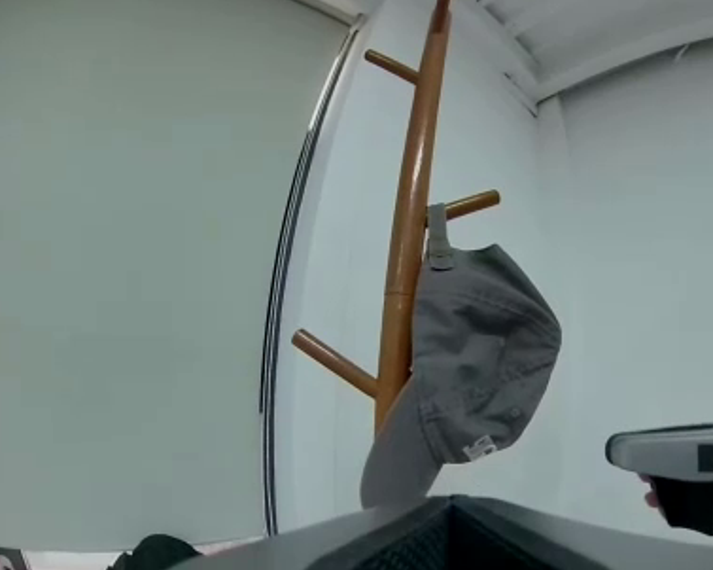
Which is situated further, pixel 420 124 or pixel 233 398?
pixel 233 398

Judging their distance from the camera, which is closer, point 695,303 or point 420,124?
point 420,124

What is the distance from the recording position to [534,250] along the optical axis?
3.283 ft

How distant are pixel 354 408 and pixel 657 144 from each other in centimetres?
138.9

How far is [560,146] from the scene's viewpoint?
103.8cm

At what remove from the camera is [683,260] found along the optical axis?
0.55m

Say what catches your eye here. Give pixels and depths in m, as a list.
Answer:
- cap [468,364]: 0.177 m
- rack [411,182]: 0.272 m

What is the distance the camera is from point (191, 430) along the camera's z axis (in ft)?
2.00

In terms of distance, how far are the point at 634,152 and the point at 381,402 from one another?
4.303 ft

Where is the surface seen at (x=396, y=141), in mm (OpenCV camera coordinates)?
(90, -394, 779)

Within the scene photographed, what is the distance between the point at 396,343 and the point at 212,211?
663 millimetres

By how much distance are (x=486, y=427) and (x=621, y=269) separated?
3.305 ft

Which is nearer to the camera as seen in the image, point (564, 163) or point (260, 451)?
point (260, 451)

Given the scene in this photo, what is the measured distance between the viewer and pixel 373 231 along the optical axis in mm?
705

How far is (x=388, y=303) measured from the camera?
0.795 feet

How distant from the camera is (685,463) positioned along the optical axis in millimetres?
75

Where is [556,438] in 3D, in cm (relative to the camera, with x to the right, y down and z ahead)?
(71.4, 54.1, 75.6)

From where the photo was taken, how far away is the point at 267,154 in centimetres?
79.1
